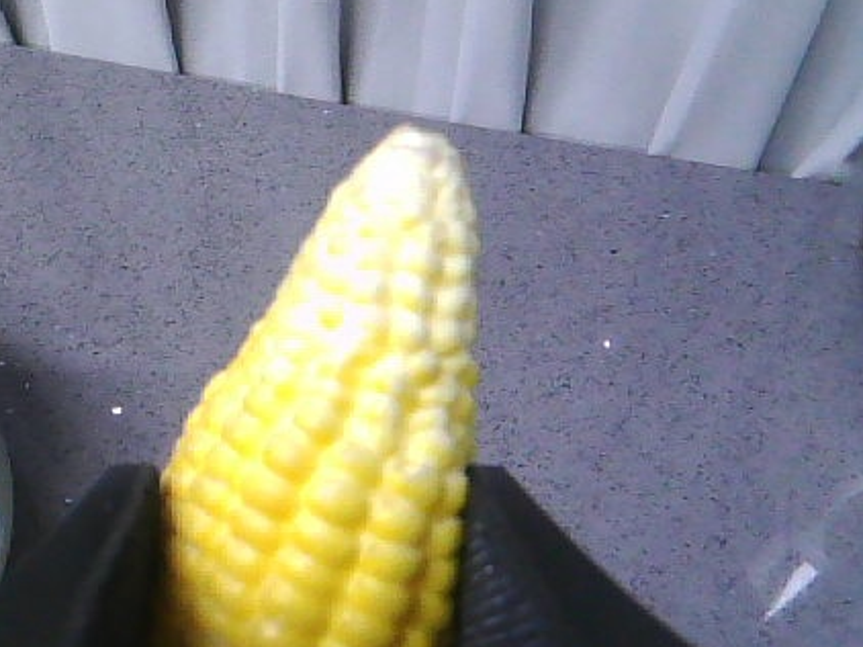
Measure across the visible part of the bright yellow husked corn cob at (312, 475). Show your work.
Real size ≈ 3.3 cm
Endpoints: (173, 455), (462, 497)
Size in the image = sqrt((462 - 173)^2 + (497 - 455)^2) = 292 px
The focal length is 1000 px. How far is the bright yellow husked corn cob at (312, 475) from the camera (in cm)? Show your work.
Depth = focal length * real size / size in the image = 1000 * 3.3 / 292 = 11.3 cm
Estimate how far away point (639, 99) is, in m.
0.637
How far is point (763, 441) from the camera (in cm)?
54.2
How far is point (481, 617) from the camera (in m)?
0.101
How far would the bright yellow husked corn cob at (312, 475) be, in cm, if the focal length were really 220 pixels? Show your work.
Depth = focal length * real size / size in the image = 220 * 3.3 / 292 = 2.5 cm
